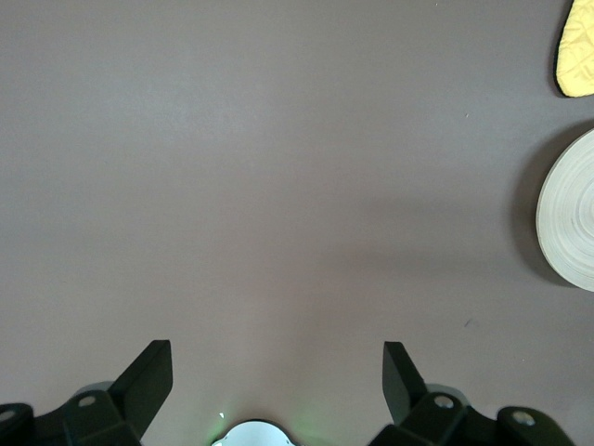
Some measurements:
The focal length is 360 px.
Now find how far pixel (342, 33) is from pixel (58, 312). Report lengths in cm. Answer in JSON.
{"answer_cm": 72}

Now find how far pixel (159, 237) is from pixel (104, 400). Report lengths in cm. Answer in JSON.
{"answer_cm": 58}

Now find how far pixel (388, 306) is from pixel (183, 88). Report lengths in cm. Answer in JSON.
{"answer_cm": 53}

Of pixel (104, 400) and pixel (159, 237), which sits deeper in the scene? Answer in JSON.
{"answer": "pixel (159, 237)"}

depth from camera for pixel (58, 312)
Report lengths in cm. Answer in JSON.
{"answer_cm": 69}

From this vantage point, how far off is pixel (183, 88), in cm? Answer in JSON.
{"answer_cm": 60}

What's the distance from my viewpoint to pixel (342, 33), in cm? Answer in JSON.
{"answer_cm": 58}

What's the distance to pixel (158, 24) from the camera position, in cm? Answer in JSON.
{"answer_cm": 58}

